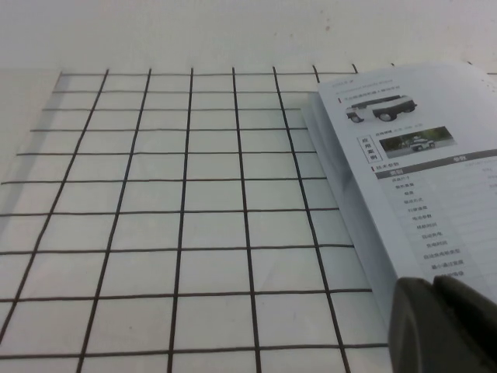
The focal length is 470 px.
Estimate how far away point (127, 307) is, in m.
0.29
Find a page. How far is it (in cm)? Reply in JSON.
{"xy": [415, 127], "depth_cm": 39.9}
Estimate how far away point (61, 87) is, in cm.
52.3
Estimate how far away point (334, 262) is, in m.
0.33
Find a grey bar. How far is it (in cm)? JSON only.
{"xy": [461, 158], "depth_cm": 36.2}
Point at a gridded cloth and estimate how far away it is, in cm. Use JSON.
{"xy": [175, 240], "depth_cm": 34.1}
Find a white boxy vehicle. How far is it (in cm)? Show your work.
Pixel: (385, 109)
Endpoints: (348, 117), (415, 103)
Span in the image = √((415 - 348)² + (117 - 103)²) = 68 px
True span ≈ 6.1 cm
Distance = focal length × true span / span in the image = 470 × 6.1 / 68 = 42.2 cm
